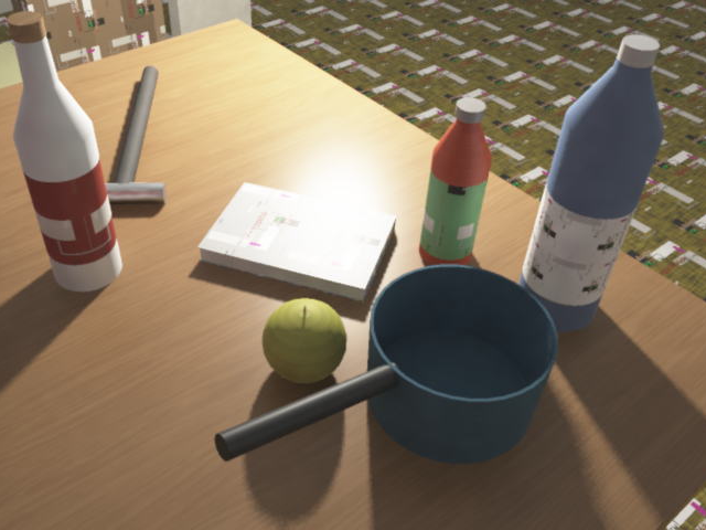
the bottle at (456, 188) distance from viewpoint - 796 millimeters
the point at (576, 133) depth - 670 millimeters
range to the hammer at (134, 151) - 984 millimeters
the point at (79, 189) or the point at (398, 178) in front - The point at (79, 189)
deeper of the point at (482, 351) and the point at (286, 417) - The point at (482, 351)
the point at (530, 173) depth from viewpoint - 2351 millimeters
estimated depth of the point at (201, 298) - 816 millimeters
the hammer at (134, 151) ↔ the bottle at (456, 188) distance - 455 millimeters
